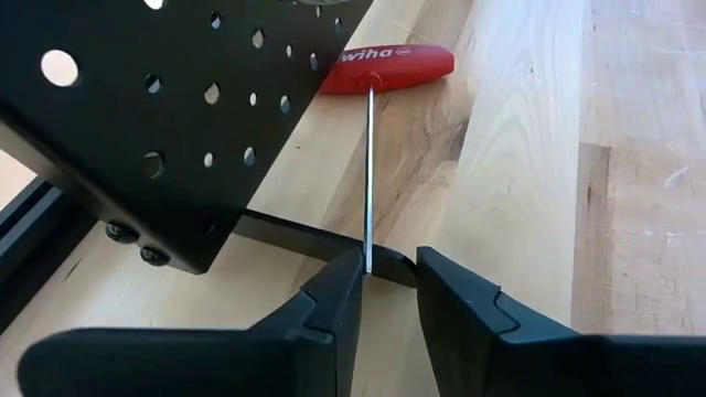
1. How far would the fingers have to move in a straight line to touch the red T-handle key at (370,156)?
0.069 metres
